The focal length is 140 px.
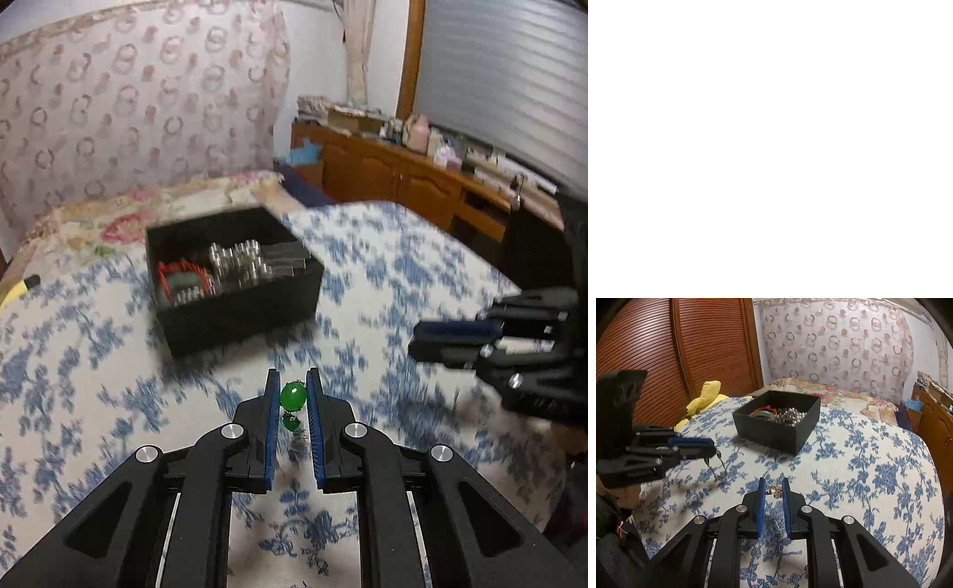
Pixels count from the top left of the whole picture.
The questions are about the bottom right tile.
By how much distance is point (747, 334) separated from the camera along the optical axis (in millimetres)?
949

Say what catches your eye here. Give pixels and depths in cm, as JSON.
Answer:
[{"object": "black jewelry box", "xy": [774, 431], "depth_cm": 20.7}]

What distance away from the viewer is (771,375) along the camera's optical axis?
213.2 cm

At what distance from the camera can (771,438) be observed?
221 mm

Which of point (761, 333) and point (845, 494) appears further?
point (761, 333)

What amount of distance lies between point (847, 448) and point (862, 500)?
10.0 centimetres

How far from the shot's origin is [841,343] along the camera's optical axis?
1282mm

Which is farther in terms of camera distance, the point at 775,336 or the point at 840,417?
the point at 775,336

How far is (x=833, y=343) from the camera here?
4.390 ft

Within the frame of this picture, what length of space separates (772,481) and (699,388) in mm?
935

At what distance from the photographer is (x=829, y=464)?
0.197 m

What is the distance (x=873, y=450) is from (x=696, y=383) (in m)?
1.020

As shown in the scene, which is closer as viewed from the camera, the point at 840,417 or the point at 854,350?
the point at 840,417

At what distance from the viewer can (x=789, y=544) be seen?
4.78 inches

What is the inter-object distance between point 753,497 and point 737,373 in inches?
49.43

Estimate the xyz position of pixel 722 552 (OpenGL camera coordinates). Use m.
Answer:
(-0.023, -0.047, -0.046)

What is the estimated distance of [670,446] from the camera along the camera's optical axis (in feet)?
0.404

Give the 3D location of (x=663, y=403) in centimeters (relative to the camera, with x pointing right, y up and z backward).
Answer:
(-69.4, 28.5, -63.0)
